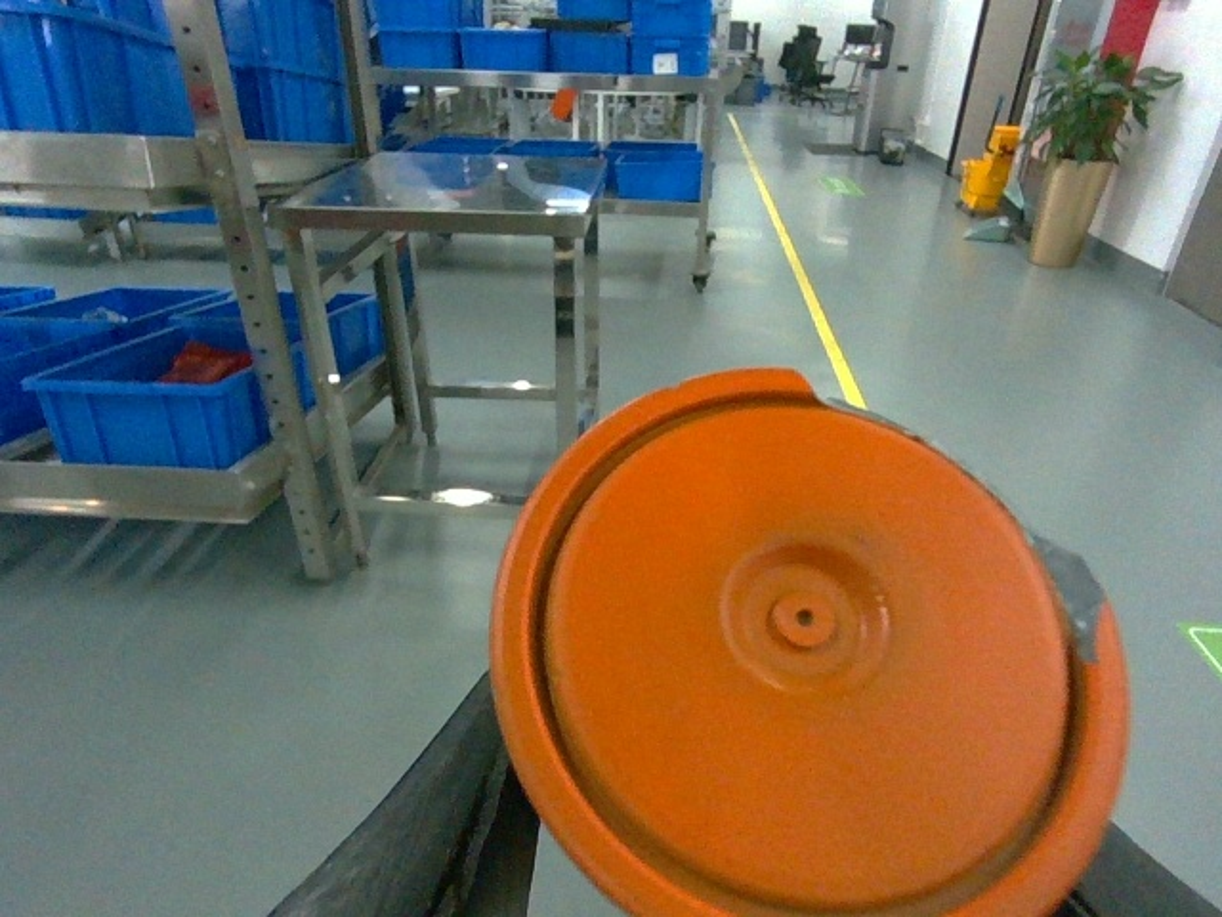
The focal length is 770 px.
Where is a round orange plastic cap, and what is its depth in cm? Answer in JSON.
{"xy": [745, 707], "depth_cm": 6.7}
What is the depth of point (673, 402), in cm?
6.9
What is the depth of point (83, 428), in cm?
134.4
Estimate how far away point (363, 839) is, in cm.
6.3
